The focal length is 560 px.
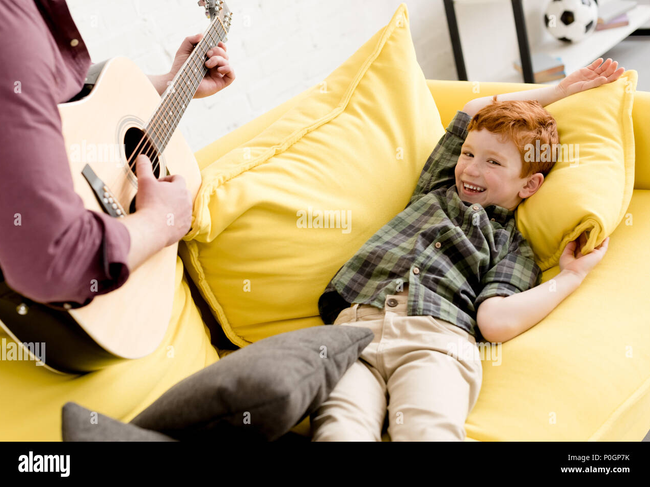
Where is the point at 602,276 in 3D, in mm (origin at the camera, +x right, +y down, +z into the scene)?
(581, 69, 1175)

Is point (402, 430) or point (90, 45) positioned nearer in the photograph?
point (402, 430)

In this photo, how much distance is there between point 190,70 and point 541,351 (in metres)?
0.94

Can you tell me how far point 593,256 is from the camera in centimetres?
116

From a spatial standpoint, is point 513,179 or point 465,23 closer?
point 513,179

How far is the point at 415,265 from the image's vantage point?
45.7 inches

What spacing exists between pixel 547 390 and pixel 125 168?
32.5 inches

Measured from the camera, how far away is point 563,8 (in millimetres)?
2891

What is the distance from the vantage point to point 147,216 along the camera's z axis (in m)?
0.91

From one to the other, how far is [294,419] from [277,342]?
135 mm

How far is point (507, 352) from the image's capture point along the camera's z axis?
107cm

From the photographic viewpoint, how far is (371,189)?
1.32 metres

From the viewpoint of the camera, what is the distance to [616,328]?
105cm

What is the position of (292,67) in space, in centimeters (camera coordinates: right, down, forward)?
(-14, -77, 246)

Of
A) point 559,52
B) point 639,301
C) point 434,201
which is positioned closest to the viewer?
point 639,301

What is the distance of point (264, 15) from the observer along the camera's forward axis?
2283 millimetres

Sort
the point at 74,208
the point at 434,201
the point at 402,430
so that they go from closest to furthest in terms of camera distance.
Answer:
the point at 74,208 → the point at 402,430 → the point at 434,201

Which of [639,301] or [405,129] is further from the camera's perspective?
[405,129]

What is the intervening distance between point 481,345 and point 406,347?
0.17m

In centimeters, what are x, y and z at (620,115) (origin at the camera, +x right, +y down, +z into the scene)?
(70, -30, 132)

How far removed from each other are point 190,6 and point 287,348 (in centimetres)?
167

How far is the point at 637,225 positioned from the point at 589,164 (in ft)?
0.63

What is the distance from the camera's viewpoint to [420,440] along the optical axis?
85cm
